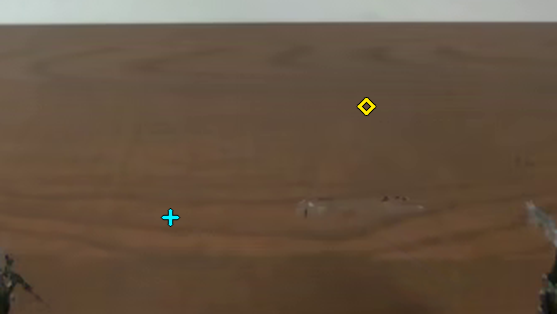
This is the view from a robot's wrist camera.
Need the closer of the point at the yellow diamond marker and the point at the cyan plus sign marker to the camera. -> point at the cyan plus sign marker
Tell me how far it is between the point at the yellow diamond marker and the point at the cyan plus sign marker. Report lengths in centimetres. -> 20.1
